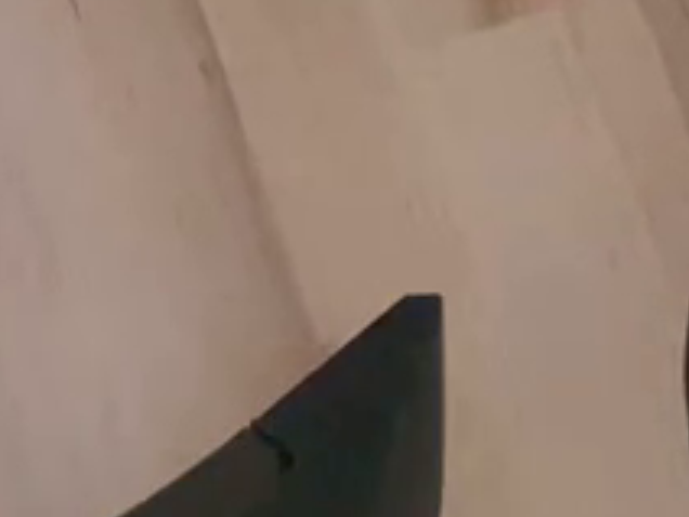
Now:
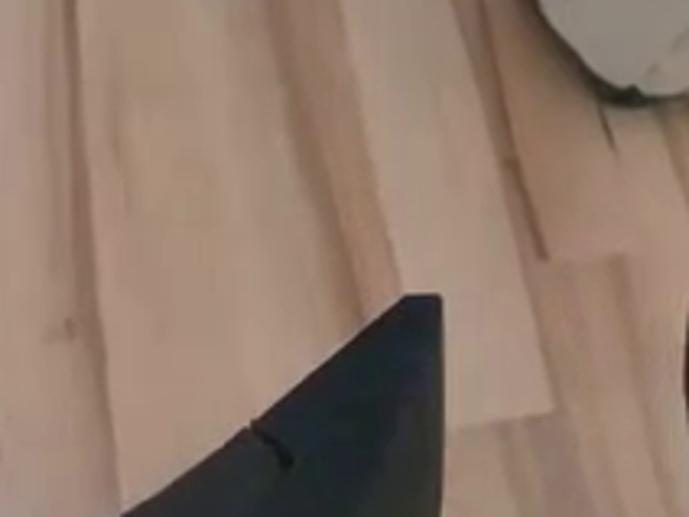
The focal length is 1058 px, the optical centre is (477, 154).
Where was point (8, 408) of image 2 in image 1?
out of view
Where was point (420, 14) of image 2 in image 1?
out of view
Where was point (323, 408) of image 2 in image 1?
on the gripper
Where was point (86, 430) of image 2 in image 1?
out of view
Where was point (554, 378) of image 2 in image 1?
out of view
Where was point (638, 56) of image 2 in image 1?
out of view
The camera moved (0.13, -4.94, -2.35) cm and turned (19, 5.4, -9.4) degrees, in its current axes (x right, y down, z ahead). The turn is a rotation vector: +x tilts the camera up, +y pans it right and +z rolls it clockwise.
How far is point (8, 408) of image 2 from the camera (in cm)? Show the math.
Match in image 1: out of view, so can't triangulate
Depth ~ 29.7 cm
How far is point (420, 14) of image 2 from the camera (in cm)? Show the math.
Match in image 1: out of view, so can't triangulate
Depth ~ 39.9 cm
